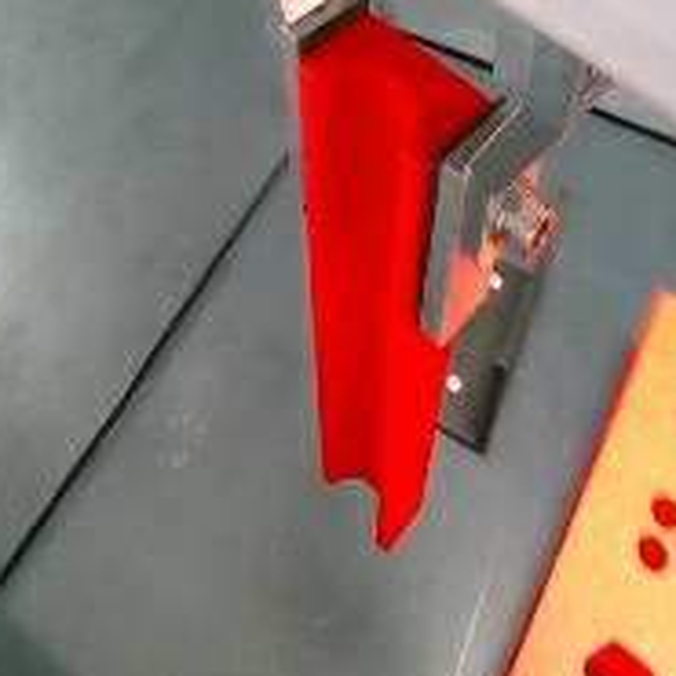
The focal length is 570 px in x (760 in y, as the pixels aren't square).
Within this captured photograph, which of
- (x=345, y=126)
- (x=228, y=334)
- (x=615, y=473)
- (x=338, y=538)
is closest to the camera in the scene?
(x=345, y=126)

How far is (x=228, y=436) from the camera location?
14.96 inches

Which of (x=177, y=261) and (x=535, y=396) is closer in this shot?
(x=535, y=396)

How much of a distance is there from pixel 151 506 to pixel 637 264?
372 mm

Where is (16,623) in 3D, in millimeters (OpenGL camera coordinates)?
(-187, -124, -330)

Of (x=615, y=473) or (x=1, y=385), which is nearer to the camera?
(x=615, y=473)

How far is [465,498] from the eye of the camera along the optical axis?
1.156ft

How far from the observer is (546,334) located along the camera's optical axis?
404 millimetres

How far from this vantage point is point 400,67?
0.128 metres

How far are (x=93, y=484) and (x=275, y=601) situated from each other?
13.5 centimetres

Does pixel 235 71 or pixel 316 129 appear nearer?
pixel 316 129

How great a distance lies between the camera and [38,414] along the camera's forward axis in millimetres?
356

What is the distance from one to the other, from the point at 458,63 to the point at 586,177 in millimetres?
154

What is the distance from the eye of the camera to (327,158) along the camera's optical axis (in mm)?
147

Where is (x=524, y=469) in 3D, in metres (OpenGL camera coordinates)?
(0.118, -0.063, -0.359)

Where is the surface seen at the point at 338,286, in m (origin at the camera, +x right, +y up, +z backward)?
(0.000, 0.011, -0.172)

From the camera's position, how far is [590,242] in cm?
44.1

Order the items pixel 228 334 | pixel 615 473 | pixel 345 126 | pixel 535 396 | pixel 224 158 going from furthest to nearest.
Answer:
1. pixel 224 158
2. pixel 228 334
3. pixel 535 396
4. pixel 615 473
5. pixel 345 126

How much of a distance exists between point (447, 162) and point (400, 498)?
0.405 feet

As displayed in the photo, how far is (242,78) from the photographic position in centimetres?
46.8

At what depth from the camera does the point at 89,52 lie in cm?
39.6

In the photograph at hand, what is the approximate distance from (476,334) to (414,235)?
0.279 meters

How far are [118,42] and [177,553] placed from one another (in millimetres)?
270
